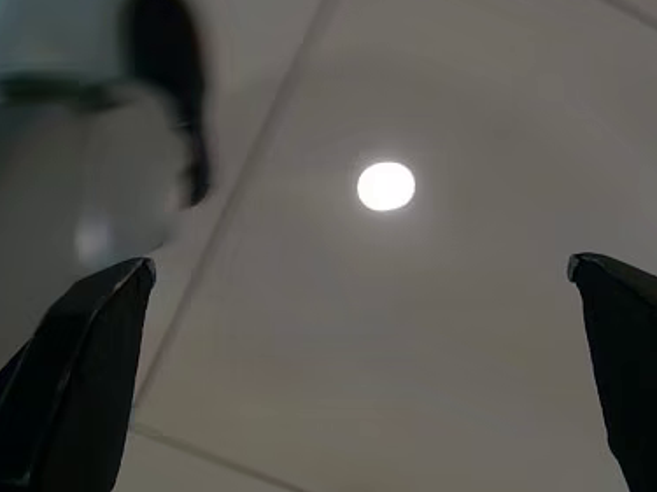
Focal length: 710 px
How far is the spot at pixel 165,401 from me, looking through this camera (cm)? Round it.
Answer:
72
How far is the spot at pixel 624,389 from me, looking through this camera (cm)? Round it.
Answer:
10
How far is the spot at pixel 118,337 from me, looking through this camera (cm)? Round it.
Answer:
10
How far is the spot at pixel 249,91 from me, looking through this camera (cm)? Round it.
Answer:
63
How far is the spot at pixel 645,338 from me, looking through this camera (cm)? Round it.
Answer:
9
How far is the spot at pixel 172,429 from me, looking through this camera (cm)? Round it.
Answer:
73
